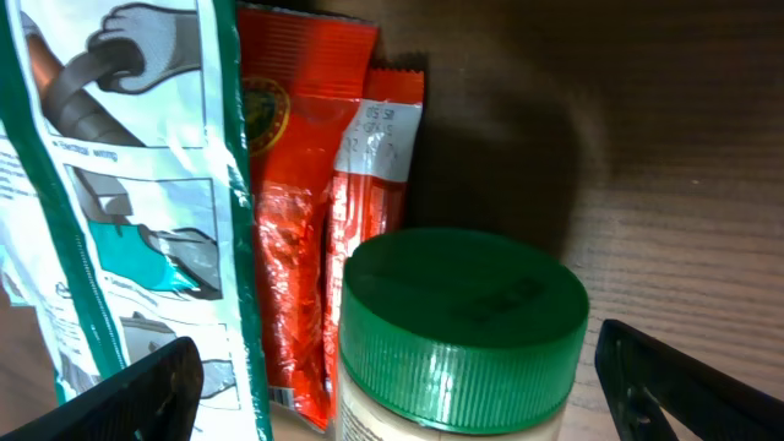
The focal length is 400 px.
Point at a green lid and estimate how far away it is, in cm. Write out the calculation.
Pixel: (463, 324)
Edges: (342, 314), (580, 348)
Size in pixels = √((580 - 342)² + (348 - 314)²) = 240 px
Real size ≈ 5.6 cm
Depth = focal length × real size / size in pixels = 400 × 5.6 / 240 = 9.3 cm
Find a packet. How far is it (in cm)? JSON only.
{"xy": [126, 194], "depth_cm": 11.8}
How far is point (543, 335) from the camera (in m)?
0.086
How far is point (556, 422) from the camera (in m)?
0.095
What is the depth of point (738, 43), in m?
0.101
